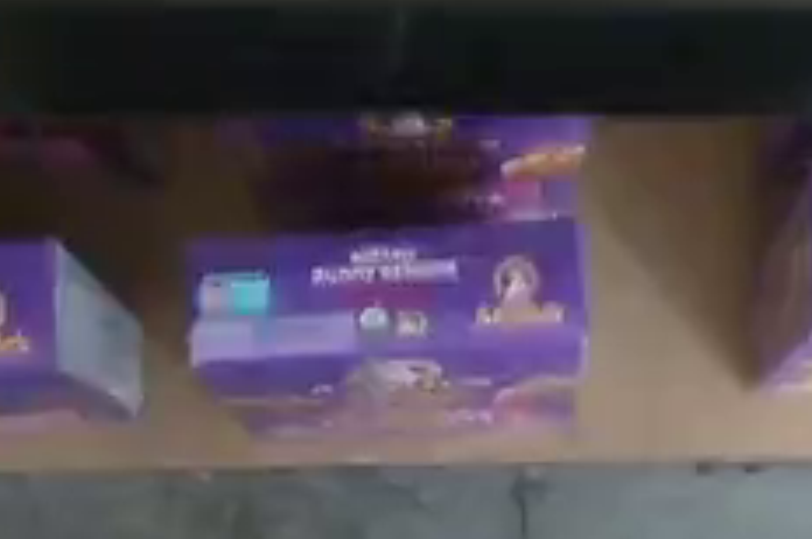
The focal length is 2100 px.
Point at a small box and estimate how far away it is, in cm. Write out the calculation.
Location: (390, 330)
Edges: (190, 347), (584, 322)
Apparent size = sqrt((584 - 190)**2 + (347 - 322)**2) = 395 px
Physical size ~ 13.7 cm
Depth = focal length * physical size / apparent size = 2100 * 13.7 / 395 = 72.8 cm
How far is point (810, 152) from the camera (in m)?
0.89
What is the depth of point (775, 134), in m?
0.94
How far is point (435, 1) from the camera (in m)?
0.30
